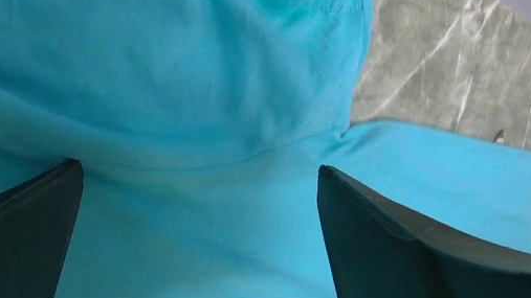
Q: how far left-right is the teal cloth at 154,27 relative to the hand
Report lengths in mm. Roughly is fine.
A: left by 18 mm
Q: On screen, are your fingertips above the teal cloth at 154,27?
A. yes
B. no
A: B. no
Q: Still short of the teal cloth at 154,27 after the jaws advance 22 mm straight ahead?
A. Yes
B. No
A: A. Yes
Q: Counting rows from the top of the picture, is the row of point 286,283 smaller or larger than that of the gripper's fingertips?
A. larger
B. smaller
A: A. larger
